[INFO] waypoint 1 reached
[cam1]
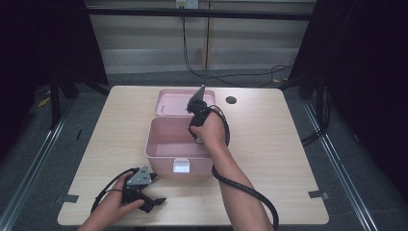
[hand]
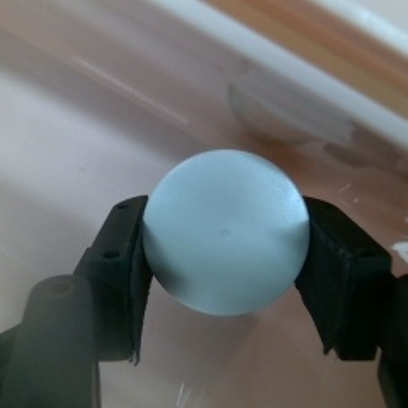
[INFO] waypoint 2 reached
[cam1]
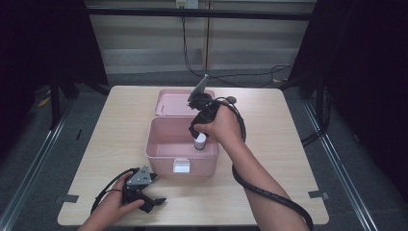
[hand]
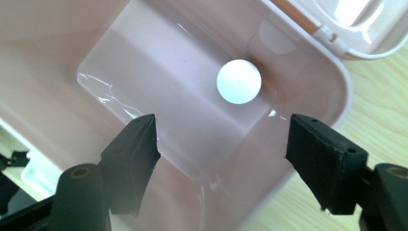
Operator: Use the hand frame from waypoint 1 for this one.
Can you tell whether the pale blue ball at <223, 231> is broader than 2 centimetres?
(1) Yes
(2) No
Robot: 1
